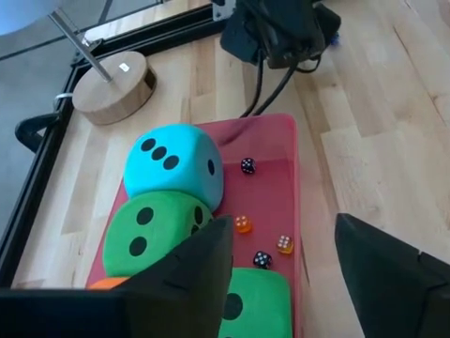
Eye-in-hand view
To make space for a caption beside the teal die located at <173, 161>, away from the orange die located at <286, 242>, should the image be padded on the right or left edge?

left

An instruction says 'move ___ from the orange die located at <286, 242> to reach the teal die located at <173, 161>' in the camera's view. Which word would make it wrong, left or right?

right

